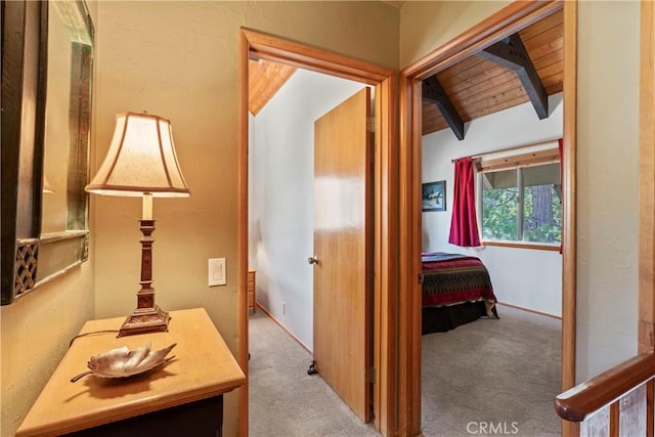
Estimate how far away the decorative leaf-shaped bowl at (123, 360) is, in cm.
75.0
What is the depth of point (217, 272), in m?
1.388
